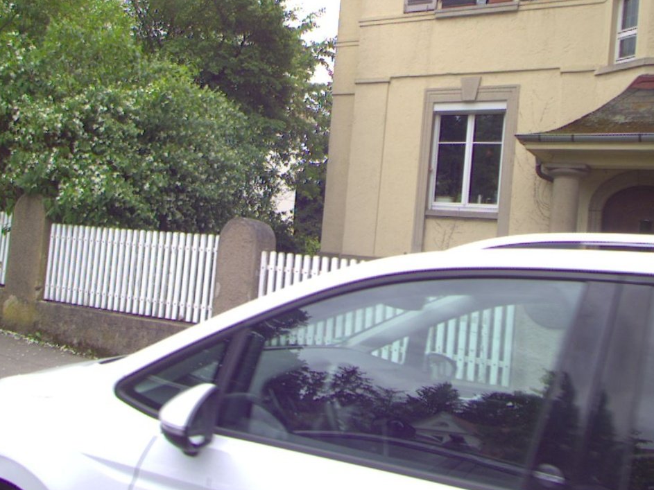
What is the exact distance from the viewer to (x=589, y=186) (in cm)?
1018

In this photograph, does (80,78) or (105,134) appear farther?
(80,78)

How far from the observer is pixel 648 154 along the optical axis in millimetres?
9040

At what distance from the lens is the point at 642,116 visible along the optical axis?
9.39 meters

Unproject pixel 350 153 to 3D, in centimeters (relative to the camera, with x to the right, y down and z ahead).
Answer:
(45, -174, 1356)

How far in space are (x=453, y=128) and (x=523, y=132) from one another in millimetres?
3082

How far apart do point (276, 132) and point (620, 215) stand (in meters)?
6.35

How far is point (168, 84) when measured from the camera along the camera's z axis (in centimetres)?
756

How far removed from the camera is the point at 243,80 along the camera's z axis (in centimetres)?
1197

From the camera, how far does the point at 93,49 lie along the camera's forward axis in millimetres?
8132

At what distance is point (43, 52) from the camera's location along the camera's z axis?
7625 mm

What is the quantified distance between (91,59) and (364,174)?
5.51m

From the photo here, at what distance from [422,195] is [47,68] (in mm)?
6397

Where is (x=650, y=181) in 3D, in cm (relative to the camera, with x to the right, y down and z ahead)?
(449, -85, 973)

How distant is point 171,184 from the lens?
8132 mm

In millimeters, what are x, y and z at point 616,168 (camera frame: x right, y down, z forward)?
(4092, -1039, 9902)

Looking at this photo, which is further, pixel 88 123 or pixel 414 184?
pixel 414 184

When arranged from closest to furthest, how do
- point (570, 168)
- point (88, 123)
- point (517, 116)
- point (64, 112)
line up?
1. point (64, 112)
2. point (88, 123)
3. point (570, 168)
4. point (517, 116)

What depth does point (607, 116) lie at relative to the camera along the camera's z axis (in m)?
9.54

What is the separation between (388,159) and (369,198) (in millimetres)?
746

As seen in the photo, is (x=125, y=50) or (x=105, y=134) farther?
(x=125, y=50)

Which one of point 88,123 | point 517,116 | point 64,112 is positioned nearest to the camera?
point 64,112

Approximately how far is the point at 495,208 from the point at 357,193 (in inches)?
96.5
